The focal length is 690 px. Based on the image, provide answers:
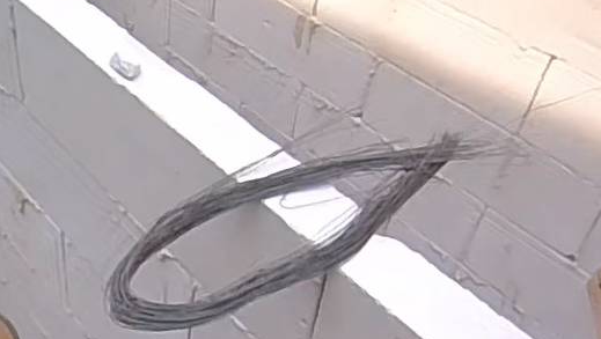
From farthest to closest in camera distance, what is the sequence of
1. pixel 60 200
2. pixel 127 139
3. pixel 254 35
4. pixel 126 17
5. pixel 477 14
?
pixel 126 17 > pixel 254 35 > pixel 477 14 > pixel 60 200 > pixel 127 139

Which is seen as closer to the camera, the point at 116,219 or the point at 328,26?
the point at 116,219

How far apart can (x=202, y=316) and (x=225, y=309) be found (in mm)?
22

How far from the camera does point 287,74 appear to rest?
1.945m

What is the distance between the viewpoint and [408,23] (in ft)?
5.219

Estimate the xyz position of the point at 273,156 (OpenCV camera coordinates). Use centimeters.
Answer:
(-2.8, -1.3, 72.3)

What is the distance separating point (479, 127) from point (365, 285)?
3.401 feet

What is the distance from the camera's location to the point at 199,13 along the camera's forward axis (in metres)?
2.137

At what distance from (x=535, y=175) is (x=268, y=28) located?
82.1cm

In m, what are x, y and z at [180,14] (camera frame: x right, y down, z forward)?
(-0.392, -0.505, 2.219)

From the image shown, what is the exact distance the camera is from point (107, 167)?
0.914m

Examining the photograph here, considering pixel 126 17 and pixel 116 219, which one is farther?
pixel 126 17

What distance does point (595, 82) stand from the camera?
1345 millimetres

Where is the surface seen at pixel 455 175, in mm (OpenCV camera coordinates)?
(363, 13, 1670)

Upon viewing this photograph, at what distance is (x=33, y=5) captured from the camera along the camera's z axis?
90.0 centimetres

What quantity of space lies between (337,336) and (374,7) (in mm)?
1113

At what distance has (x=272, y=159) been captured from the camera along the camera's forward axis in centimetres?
72.3

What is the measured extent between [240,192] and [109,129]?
273 millimetres

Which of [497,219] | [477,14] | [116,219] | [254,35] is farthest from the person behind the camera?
[254,35]

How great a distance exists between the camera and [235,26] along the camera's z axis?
2.032 m

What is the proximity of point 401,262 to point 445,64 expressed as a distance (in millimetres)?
1012

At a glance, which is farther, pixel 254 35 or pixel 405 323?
pixel 254 35

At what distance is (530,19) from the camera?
1385 mm
